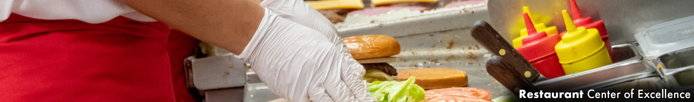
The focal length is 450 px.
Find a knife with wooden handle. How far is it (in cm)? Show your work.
Position in the image: (503, 50)
Edge pixels: (473, 25), (536, 78)
Apparent span = sqrt((536 - 473)^2 + (78 - 25)^2) = 82 px
Real span ≈ 9.4 cm
Distance from the camera = focal length * real span / apparent span = 450 * 9.4 / 82 = 51.6 cm
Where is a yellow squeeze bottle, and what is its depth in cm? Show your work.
Position in the image: (581, 48)
Edge pixels: (561, 11), (597, 66)
Apparent span = sqrt((597 - 561)^2 + (66 - 11)^2) = 66 px
Real span ≈ 7.2 cm
Distance from the camera = focal length * real span / apparent span = 450 * 7.2 / 66 = 49.1 cm
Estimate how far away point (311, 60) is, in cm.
46.0
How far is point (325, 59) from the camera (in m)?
0.466
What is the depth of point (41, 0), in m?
0.363
